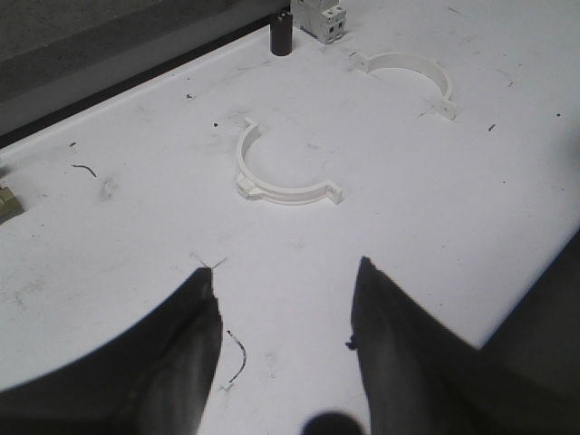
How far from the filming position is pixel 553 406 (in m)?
0.063

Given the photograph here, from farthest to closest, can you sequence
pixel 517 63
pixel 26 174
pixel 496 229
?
pixel 517 63, pixel 26 174, pixel 496 229

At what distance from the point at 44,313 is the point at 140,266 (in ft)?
0.275

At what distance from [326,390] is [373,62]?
0.423 meters

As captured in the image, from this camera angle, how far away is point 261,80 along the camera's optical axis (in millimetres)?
586

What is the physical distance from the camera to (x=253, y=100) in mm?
561

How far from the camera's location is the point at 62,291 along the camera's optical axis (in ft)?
1.285

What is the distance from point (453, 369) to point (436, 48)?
646 millimetres

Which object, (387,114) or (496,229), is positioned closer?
(496,229)

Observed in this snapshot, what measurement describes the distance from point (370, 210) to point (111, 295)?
0.258m

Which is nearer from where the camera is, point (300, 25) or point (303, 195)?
point (303, 195)

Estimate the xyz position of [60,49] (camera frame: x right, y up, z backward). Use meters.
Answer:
(-0.242, 0.155, -0.470)

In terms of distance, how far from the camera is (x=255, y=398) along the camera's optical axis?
0.341 m

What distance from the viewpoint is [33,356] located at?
0.356 m

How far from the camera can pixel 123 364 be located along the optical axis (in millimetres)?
72

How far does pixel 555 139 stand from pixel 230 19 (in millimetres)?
445

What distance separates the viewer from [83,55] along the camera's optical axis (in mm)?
493

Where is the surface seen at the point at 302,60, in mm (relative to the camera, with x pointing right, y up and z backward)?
(16, 190, -617)

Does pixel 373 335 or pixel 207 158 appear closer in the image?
pixel 373 335

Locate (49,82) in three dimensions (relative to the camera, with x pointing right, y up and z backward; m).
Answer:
(-0.263, 0.126, -0.489)

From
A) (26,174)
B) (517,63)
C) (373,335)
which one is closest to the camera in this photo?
(373,335)

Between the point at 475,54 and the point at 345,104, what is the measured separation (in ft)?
0.731

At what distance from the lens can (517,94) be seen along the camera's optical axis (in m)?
0.581
